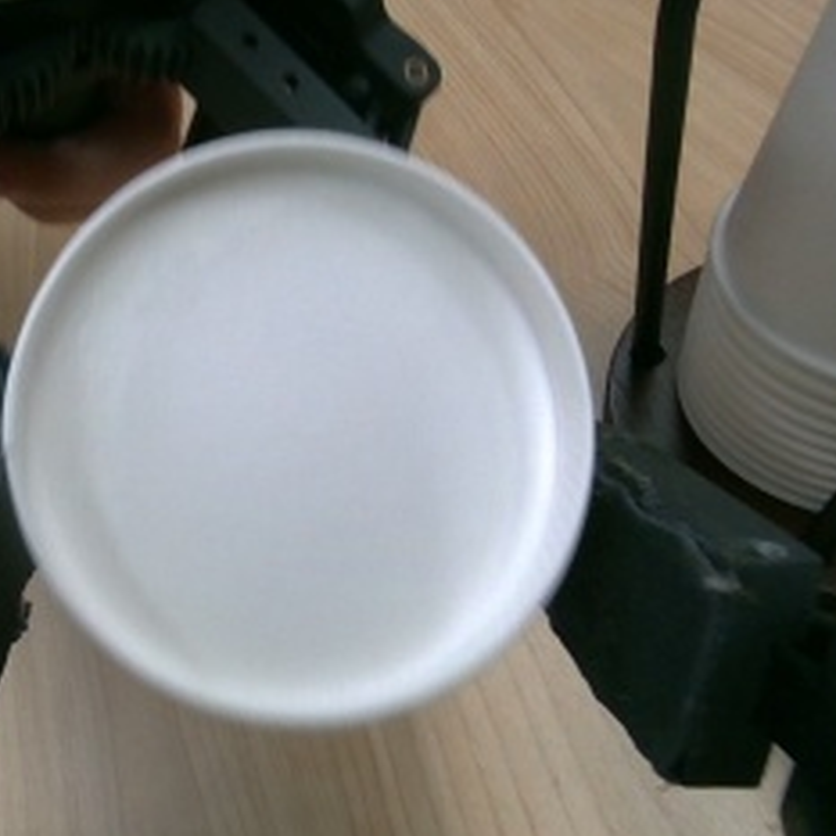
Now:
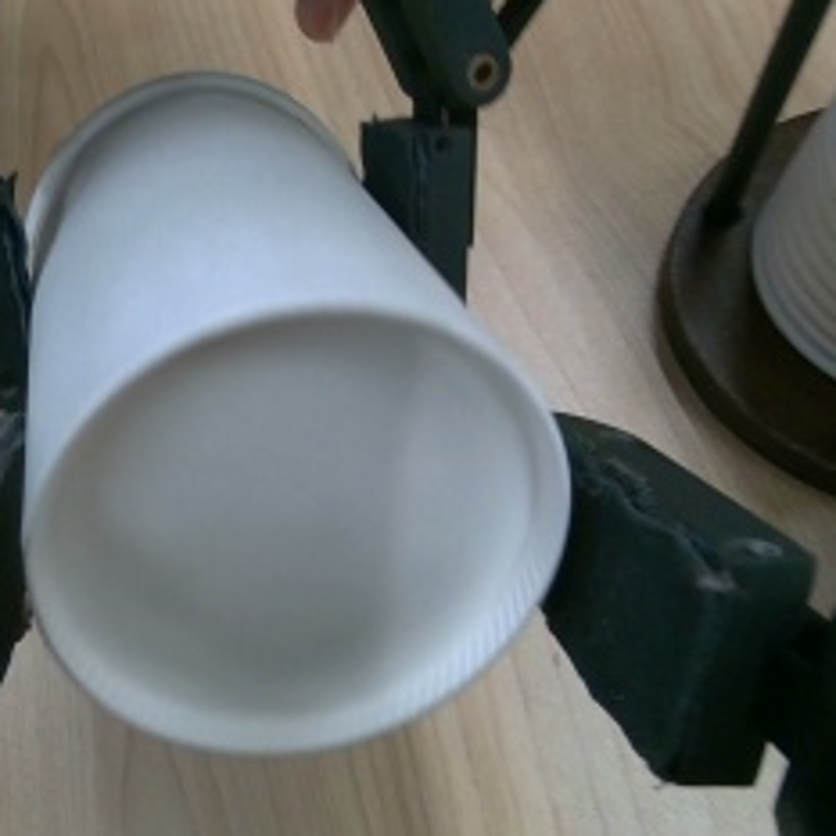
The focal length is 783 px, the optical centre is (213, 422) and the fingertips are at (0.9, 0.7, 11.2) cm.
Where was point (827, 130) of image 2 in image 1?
[704, 285]
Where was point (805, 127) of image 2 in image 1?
[693, 281]
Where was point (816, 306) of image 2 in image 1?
[733, 432]
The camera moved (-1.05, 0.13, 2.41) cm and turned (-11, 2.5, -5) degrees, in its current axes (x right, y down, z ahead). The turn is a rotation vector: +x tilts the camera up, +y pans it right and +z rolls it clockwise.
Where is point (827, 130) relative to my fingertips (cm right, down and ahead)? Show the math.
In image 1: (704, 285)
Lens distortion: small
Corrected for the turn = (704, 285) rotated by (11, -2.5, 5) degrees = (696, 173)
Parallax in x = 696 - 827 = -131 px
Pixels from centre = 696 - 213 = 483 px
Depth = (focal length × move right - pixels from centre × move ahead) / parallax = (783 × (-1.05) - 483 × 2.41) / (-131) = (-822.15 - 1164.03) / (-131) = -1986.18 / (-131) = 15.2 cm
Right of the camera ≈ 12.1 cm
Down from the camera ≈ -5.7 cm
From the fingertips = (right, down, depth) - fingertips = (12.1, -5.7, 15.2) - (0.9, 0.7, 11.2) = (11.2, -6.4, 4.0) cm
If I closed now, would that point be between the fingertips? no
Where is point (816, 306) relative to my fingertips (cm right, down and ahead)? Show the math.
In image 1: (733, 432)
Lens distortion: small
Corrected for the turn = (733, 432) rotated by (11, -2.5, 5) degrees = (694, 326)
Parallax in x = 694 - 816 = -122 px
Pixels from centre = 694 - 213 = 481 px
Depth = (focal length × move right - pixels from centre × move ahead) / parallax = (783 × (-1.05) - 481 × 2.41) / (-122) = (-822.15 - 1159.21) / (-122) = -1981.36 / (-122) = 16.2 cm
Right of the camera = (x - centre x) × depth / focal length = (816 - 213) × 16.2 / 783 = 12.5 cm
Down from the camera = (y - centre y) × depth / focal length = (306 - 422) × 16.2 / 783 = -2.4 cm
From the fingertips = (right, down, depth) - fingertips = (12.5, -2.4, 16.2) - (0.9, 0.7, 11.2) = (11.6, -3.1, 5.0) cm
If I closed now, would that point be between the fingertips? no
